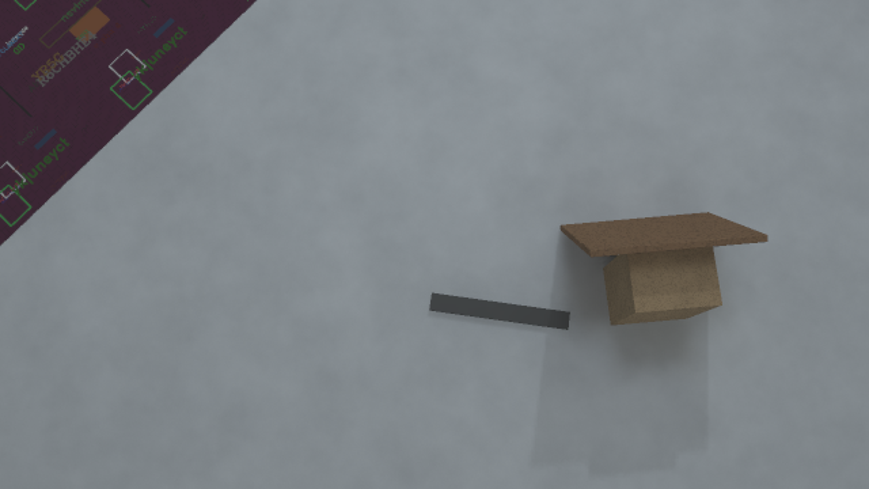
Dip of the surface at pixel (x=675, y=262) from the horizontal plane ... 0 degrees
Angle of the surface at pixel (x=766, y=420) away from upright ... 90 degrees
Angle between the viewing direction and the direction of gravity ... 12 degrees
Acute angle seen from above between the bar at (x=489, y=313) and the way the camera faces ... 81 degrees
